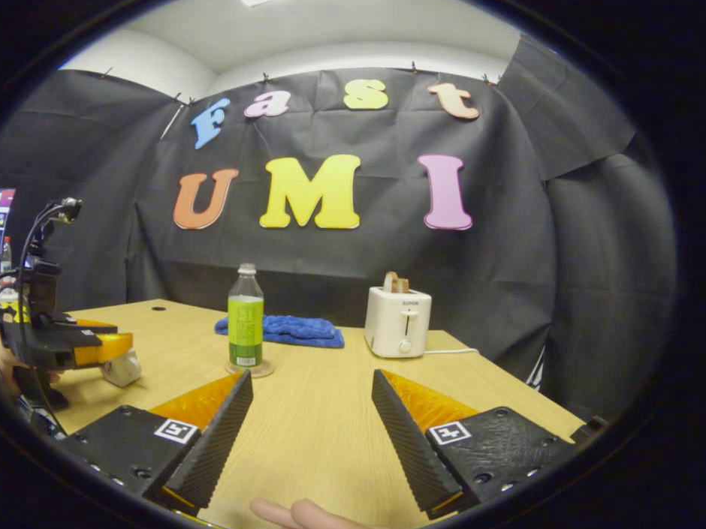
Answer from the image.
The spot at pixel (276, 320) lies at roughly 64.1 centimeters from the camera.
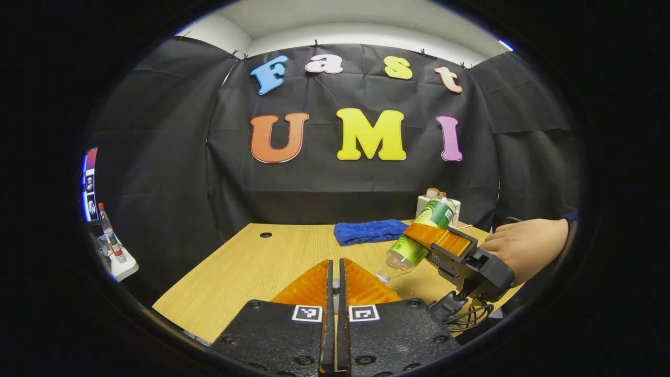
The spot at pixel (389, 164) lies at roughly 71.9 centimeters from the camera.
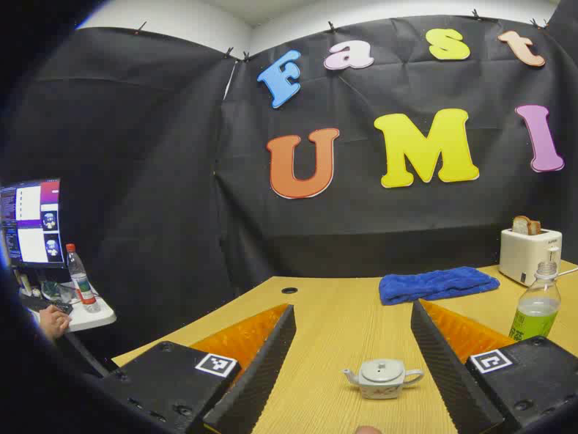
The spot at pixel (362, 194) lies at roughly 71.9 centimeters from the camera.
